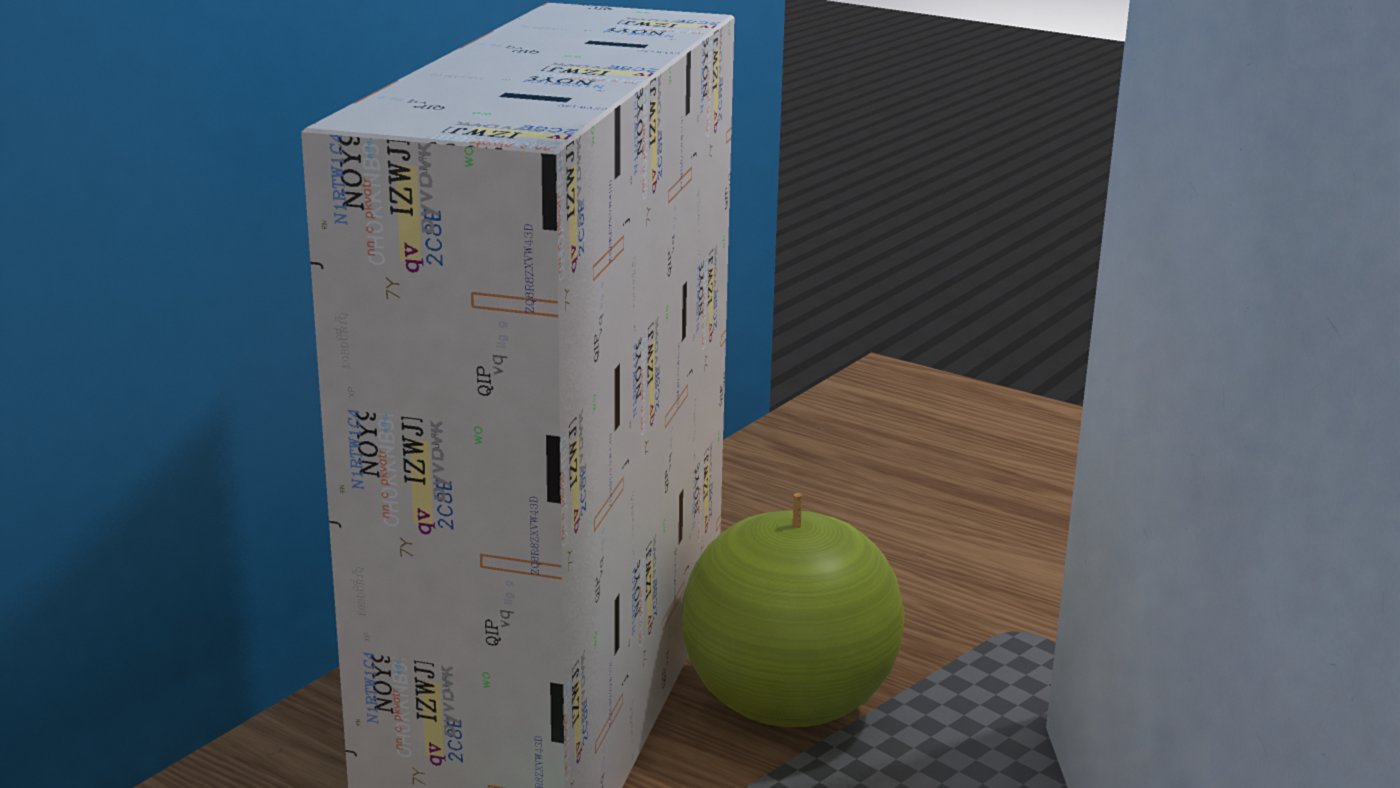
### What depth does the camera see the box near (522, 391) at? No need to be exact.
About 39 centimeters.

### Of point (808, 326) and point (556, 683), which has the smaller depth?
Point (556, 683).

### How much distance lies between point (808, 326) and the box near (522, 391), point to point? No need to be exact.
Around 236 centimeters, point to point.

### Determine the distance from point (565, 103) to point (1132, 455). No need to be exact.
Around 16 centimeters.

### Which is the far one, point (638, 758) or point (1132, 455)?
Point (638, 758) sits farther back.

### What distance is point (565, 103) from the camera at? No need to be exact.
The camera is 41 centimeters from point (565, 103).

